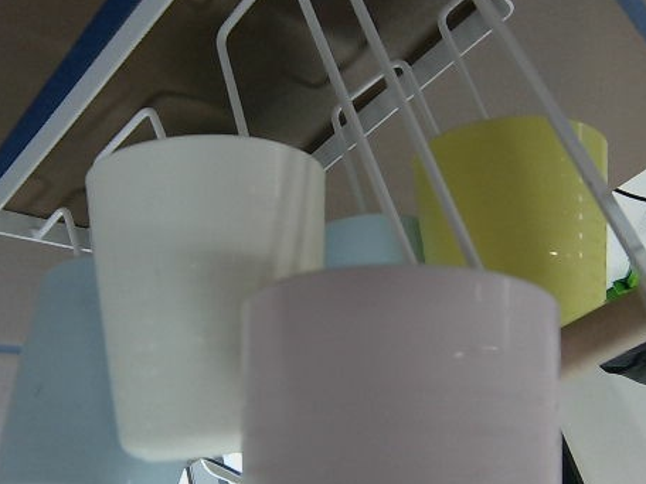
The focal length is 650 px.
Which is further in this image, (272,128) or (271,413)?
(272,128)

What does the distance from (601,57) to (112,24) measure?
0.848 feet

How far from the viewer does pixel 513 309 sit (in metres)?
0.122

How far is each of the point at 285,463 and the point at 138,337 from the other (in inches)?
2.90

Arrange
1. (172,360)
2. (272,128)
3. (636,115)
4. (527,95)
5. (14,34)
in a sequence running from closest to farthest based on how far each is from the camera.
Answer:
(172,360), (14,34), (272,128), (527,95), (636,115)

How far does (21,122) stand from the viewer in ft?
0.904

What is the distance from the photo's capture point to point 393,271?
0.379 ft

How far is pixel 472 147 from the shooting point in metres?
0.229

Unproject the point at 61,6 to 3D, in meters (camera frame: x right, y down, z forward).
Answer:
(-0.094, -0.085, 0.237)

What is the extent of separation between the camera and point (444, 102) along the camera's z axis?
1.148 feet

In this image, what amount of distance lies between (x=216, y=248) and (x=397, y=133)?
20.6cm

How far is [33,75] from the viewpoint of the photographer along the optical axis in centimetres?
25.7

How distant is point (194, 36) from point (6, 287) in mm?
199

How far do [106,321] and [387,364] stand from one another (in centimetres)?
10.6

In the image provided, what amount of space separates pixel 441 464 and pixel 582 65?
309 millimetres

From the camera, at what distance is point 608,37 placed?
0.346 meters

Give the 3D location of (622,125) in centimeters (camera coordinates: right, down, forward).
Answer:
(19.7, -7.7, 42.7)

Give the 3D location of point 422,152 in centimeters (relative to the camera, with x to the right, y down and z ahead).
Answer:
(2.7, -2.5, 17.9)

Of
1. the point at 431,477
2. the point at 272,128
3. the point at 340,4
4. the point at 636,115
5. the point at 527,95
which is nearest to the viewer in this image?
the point at 431,477

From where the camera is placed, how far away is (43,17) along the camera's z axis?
9.38 inches

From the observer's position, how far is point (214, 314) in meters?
0.175

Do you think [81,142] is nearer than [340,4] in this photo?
No

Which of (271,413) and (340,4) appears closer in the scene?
(271,413)
